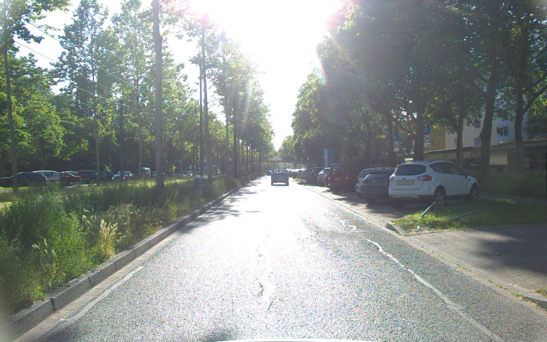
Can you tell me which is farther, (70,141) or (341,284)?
(70,141)

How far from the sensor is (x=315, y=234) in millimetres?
10849

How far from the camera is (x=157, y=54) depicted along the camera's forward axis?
47.6ft

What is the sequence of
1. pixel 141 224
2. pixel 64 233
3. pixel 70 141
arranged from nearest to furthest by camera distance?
1. pixel 64 233
2. pixel 141 224
3. pixel 70 141

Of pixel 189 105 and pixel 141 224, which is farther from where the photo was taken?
pixel 189 105

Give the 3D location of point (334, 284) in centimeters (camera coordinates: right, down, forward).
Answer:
(77, 151, 631)

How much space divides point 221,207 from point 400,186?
6912 millimetres

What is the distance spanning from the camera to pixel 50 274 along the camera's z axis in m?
5.37

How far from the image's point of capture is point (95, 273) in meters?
6.25

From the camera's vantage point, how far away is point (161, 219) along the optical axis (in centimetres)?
1206

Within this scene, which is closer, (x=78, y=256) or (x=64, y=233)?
(x=64, y=233)

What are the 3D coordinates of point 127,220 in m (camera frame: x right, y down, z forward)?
(-3.03, 1.00, 9.23)

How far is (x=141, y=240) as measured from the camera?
8945mm

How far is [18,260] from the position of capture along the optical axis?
4920mm

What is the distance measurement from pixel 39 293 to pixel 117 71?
1499 inches

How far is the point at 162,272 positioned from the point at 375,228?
685 cm

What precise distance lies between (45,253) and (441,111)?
52761mm

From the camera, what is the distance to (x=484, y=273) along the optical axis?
6977mm

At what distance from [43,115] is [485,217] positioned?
168 ft

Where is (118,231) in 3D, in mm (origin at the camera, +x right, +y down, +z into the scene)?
(-3011, 1140, 8677)

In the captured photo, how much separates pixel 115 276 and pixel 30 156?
2867 inches

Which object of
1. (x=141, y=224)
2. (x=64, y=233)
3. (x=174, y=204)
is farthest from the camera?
(x=174, y=204)

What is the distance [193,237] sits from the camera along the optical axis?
10.5m
